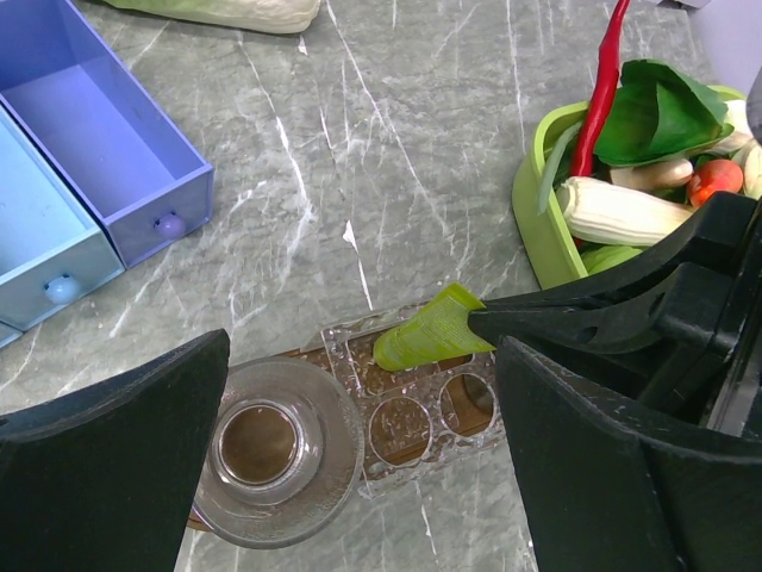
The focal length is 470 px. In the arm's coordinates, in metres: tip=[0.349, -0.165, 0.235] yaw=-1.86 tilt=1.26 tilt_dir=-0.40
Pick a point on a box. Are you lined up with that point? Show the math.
Box: pixel (141, 179)
Going straight down, the gripper lands at: (308, 384)
Error right in the picture ≈ -0.119 m
Error up in the picture ≈ 0.164 m
Picture right, in the arm's axes = (cos(yaw), sin(yaw)) = (cos(-1.86), sin(-1.86)) = (-0.285, -0.958)
Picture up, in the arm's axes = (-sin(yaw), cos(yaw)) = (0.958, -0.285)
Move = error right · picture right + error up · picture up = -0.119 · (-0.285, -0.958) + 0.164 · (0.958, -0.285) = (0.191, 0.067) m
Target = tip + move = (0.349, -0.165) + (0.191, 0.067) = (0.540, -0.098) m
Distance to move = √(0.191² + 0.067²) = 0.202 m
Lined up (within 0.02 m)? 0.202 ≥ 0.02, so no
